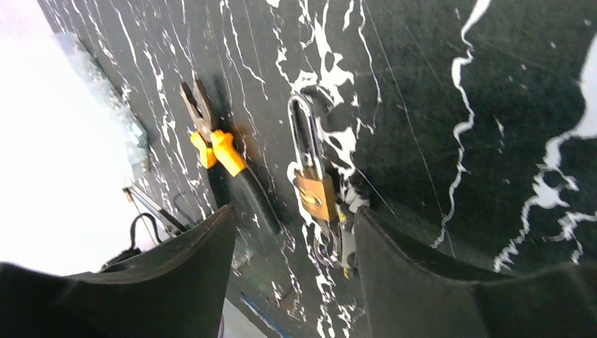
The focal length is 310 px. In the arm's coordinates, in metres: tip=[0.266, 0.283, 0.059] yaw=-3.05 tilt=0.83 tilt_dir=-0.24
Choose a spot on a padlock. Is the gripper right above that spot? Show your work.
Padlock: at (314, 181)
Going straight down, the gripper lands at: (339, 170)
Gap right in the image ≈ -0.010 m
Gap up in the image ≈ -0.008 m
Image right, in the arm's axes = (cos(yaw), sin(yaw)) = (cos(-3.05), sin(-3.05)) = (-0.996, -0.091)
Image up, in the arm's axes = (-sin(yaw), cos(yaw)) = (0.091, -0.996)
Move = gap right × image right + gap up × image up = -0.010 × (-0.996, -0.091) + (-0.008) × (0.091, -0.996) = (0.009, 0.009) m
Goal = tip + move = (0.266, 0.283) + (0.009, 0.009) = (0.275, 0.292) m
Distance to move = √(0.009² + 0.009²) = 0.013 m
Lined up (within 0.02 m)? 0.013 < 0.02, so yes
